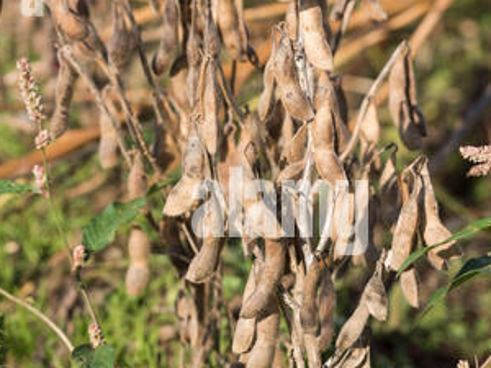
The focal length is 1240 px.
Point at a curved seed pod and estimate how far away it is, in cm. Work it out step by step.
Location: (434, 224)
Endpoints: (421, 161), (444, 269)
Span in the image = sqrt((444 - 421)^2 + (269 - 161)^2) = 110 px
True span ≈ 4.8 cm
Distance = focal length * true span / span in the image = 1240 * 4.8 / 110 = 54.1 cm
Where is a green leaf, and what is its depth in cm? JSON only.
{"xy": [462, 236], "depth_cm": 50.6}
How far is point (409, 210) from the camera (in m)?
0.53
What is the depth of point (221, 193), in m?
0.53
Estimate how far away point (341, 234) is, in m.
0.53
